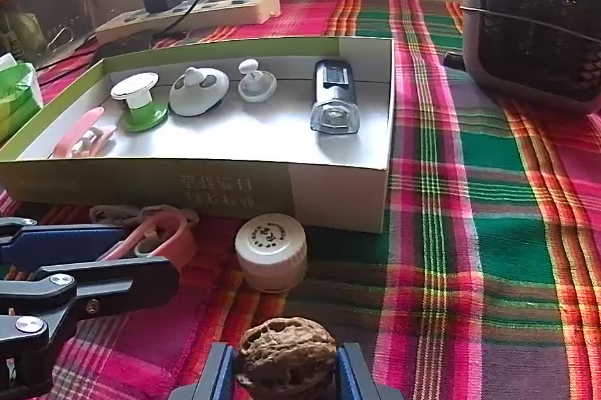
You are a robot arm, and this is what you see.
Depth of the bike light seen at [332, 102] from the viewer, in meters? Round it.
~0.20 m
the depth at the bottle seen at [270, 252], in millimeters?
~143 mm
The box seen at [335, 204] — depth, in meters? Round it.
~0.16 m
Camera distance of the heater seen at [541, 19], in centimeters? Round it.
~18 cm
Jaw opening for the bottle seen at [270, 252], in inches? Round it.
~1 in
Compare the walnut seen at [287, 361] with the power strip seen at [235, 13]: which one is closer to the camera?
the walnut
